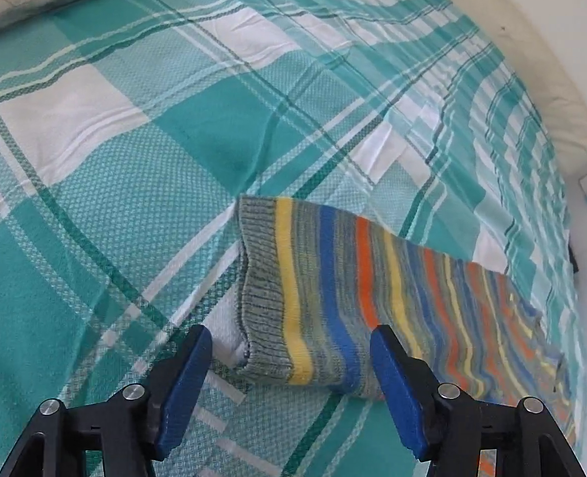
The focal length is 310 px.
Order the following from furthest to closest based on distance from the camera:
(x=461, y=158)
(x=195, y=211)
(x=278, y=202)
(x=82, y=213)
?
(x=461, y=158) > (x=278, y=202) > (x=195, y=211) > (x=82, y=213)

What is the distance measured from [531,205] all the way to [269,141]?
2.889 feet

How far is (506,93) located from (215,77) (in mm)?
1312

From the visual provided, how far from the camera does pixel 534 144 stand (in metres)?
0.97

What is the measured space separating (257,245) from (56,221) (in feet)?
0.32

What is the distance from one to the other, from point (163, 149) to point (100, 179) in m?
0.04

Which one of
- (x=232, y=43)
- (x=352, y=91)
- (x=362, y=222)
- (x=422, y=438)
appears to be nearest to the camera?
(x=422, y=438)

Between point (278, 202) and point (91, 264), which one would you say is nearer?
point (91, 264)

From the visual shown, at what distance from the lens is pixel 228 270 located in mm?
138

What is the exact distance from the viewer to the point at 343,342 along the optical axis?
145mm

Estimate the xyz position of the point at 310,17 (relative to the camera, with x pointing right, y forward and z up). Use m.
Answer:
(0.024, 0.341, 0.303)

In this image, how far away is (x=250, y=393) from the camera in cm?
11.8

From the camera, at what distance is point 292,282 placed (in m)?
0.15

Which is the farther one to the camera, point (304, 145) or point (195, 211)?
point (304, 145)

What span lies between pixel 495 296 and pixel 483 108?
2.922 feet

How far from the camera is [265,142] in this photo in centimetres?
18.3

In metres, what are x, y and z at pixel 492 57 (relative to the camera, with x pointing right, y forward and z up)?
(0.876, 0.971, 0.808)

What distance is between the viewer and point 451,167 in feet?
1.08

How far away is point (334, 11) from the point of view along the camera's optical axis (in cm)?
43.2

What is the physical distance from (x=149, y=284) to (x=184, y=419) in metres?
0.06

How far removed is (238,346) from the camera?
12.5cm

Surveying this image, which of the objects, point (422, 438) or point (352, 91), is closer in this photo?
point (422, 438)

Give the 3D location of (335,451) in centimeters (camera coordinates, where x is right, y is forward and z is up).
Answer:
(2.1, 12.4, -10.5)
